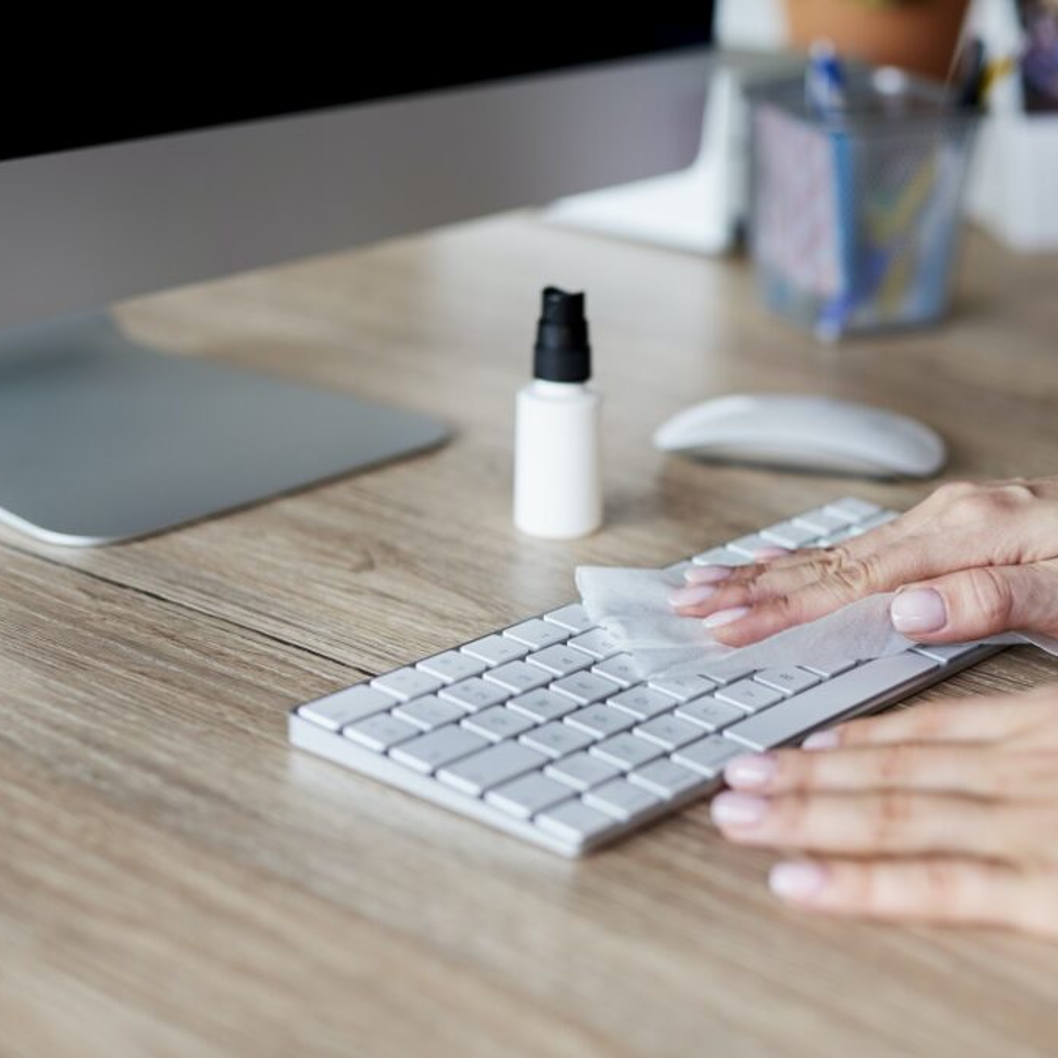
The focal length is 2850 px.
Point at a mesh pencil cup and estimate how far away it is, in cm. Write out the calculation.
Location: (859, 201)
Edges: (839, 335), (878, 70)
Size in the image = sqrt((878 - 839)**2 + (335 - 70)**2) = 268 px
True size ~ 11.4 cm
Depth = focal length * true size / size in the image = 2850 * 11.4 / 268 = 121.2 cm
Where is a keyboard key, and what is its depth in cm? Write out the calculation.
Location: (829, 701)
Edges: (737, 740), (929, 658)
Size in the image = sqrt((929 - 737)**2 + (740 - 658)**2) = 209 px
True size ~ 6.0 cm
Depth = focal length * true size / size in the image = 2850 * 6.0 / 209 = 81.8 cm
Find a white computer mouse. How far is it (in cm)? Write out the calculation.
Location: (806, 435)
Edges: (663, 424), (946, 451)
Size in the image = sqrt((946 - 663)**2 + (451 - 424)**2) = 284 px
True size ~ 10.3 cm
Depth = focal length * true size / size in the image = 2850 * 10.3 / 284 = 103.4 cm
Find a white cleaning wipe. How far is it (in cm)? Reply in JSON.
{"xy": [701, 653], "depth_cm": 84.0}
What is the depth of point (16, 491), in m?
0.933
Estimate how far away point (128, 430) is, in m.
0.996
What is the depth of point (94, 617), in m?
0.861
